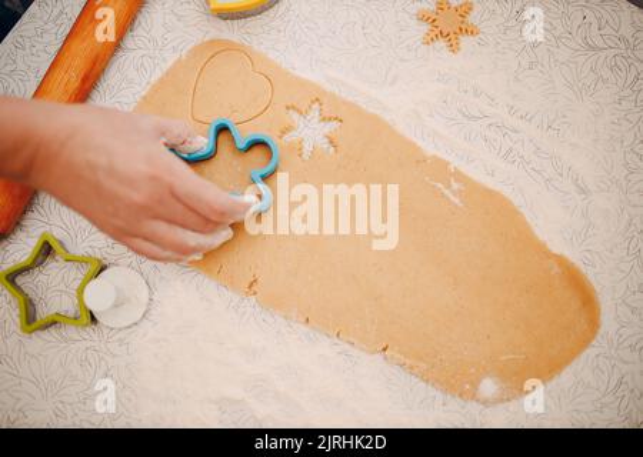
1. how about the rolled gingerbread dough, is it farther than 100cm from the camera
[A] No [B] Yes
A
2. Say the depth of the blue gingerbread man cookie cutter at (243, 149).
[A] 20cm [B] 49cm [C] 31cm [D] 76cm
B
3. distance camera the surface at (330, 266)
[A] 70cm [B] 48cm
B
